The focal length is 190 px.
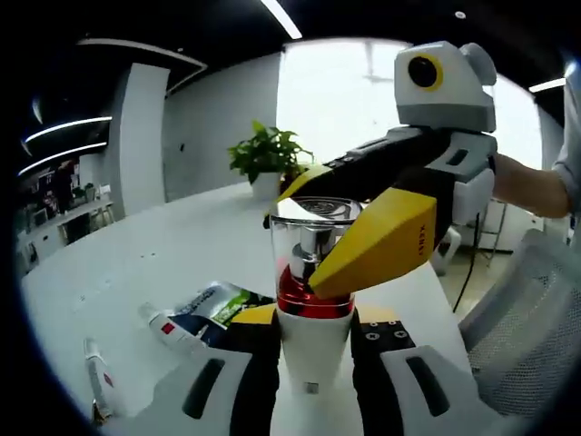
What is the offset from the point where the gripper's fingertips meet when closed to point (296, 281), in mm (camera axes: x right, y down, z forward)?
(-3, -26, -43)

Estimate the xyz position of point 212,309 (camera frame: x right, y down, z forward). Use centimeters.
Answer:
(-13.0, 11.3, 21.6)

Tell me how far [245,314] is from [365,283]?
6.7cm

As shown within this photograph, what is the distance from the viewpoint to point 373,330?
0.075 metres

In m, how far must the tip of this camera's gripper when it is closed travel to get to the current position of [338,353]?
0.045

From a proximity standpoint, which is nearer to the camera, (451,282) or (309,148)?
(451,282)

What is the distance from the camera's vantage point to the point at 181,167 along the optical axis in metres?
2.476

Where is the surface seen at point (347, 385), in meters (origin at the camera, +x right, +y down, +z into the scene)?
(0.035, 0.151, 0.131)

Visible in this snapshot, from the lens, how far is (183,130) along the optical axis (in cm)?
228.9

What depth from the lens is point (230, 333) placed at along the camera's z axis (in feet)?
0.236

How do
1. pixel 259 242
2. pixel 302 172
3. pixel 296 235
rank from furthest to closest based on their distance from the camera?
pixel 302 172 > pixel 259 242 > pixel 296 235

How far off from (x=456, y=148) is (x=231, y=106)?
9.067 ft

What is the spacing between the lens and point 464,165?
0.208 ft

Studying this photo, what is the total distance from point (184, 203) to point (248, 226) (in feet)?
1.864

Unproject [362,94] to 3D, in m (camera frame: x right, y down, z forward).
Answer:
(0.610, -1.510, 1.803)

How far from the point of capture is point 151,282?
247 mm

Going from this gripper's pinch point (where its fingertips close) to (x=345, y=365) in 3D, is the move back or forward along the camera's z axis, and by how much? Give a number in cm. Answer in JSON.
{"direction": "forward", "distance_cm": 3.0}

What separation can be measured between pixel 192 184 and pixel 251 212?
8.273ft

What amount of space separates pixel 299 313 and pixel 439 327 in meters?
0.222

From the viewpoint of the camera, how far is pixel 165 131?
2.345 m

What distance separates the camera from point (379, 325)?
7.8 centimetres

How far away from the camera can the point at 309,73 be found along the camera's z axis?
5.968 feet

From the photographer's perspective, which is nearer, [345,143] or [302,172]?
[302,172]

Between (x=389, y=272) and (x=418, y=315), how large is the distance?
0.221m

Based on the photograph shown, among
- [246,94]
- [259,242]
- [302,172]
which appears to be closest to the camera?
[259,242]

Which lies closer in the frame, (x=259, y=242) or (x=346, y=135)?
(x=259, y=242)

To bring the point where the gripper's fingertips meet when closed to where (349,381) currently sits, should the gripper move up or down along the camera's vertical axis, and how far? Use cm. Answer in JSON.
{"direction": "down", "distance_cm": 9.9}
